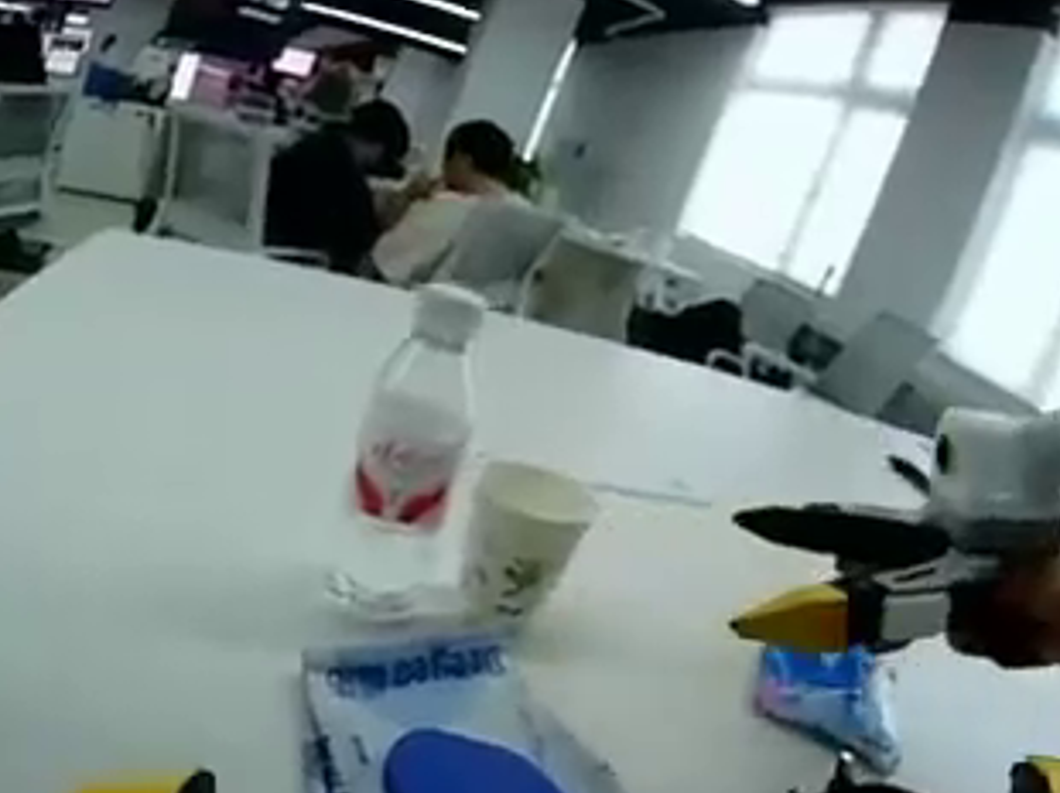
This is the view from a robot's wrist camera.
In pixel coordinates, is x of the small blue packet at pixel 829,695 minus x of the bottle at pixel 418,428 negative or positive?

positive

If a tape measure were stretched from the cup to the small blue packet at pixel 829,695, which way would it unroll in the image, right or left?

right

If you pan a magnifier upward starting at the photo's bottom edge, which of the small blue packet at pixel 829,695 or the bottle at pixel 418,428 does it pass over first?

the small blue packet

